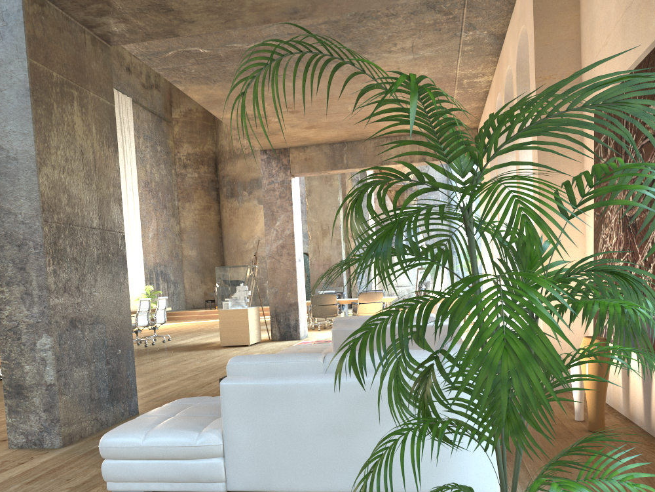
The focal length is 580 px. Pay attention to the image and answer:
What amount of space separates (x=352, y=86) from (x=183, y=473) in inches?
264

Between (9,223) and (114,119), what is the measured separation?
1.49 meters

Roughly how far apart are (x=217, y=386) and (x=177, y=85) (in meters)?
4.16

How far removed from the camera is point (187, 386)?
6518mm

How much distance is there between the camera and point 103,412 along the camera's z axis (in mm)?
4567

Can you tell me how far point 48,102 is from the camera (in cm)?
437

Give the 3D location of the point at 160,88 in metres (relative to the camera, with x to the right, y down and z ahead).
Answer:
(-7.26, -6.77, 26.23)

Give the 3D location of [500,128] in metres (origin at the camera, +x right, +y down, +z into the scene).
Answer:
(0.49, -0.33, 1.71)

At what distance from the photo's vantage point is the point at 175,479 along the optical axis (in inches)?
112

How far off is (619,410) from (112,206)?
4.43 m

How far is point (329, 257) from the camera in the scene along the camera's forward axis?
18.6 metres

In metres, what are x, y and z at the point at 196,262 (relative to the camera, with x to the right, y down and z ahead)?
(-6.10, 0.77, 26.88)

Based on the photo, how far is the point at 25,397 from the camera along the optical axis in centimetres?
409

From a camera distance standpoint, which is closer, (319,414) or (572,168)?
(319,414)

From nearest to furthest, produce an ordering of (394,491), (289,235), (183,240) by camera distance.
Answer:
(394,491) → (289,235) → (183,240)

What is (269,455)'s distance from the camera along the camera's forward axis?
2767 millimetres

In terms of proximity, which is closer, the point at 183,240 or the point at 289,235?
the point at 289,235

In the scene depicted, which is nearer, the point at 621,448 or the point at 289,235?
the point at 621,448

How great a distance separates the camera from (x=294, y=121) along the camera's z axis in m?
10.0

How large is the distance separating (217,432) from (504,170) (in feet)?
21.4

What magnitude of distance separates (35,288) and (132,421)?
152cm

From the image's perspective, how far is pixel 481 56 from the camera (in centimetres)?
769

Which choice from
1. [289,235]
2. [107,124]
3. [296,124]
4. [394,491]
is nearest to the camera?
[394,491]
